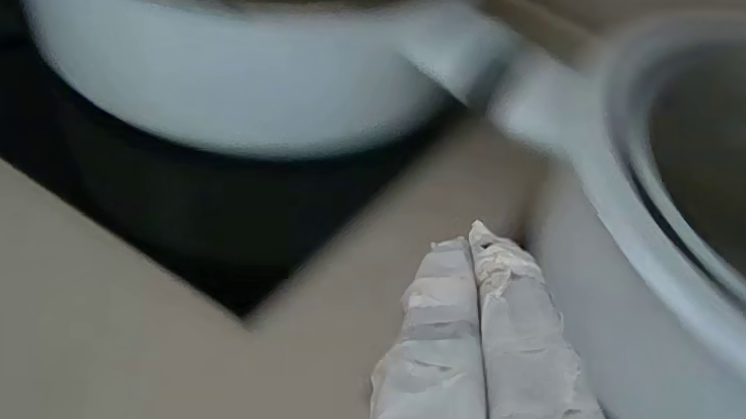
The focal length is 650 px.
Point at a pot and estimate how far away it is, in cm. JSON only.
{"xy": [226, 40], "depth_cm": 35.2}
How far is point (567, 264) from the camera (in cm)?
34.6
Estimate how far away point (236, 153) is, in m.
0.41
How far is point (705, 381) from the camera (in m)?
0.28
